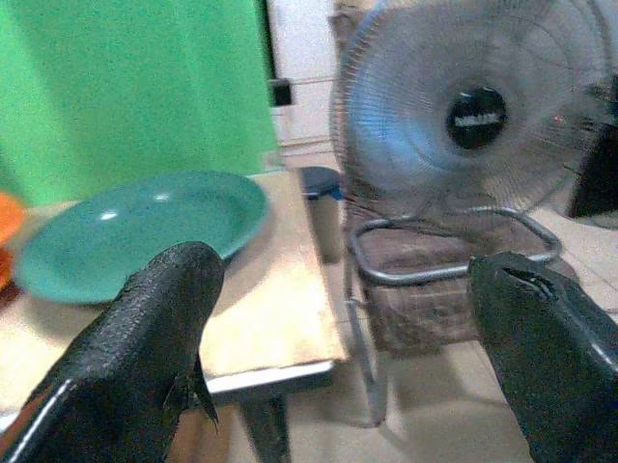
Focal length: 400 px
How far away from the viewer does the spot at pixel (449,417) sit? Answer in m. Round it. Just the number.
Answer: 0.85
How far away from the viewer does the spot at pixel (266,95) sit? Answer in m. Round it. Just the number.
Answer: 0.47
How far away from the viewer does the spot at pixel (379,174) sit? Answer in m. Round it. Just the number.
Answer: 0.73
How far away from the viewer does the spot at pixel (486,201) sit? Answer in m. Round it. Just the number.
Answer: 0.76
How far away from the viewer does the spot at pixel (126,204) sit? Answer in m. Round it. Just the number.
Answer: 0.43
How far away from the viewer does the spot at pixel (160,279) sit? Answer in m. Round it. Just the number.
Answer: 0.08
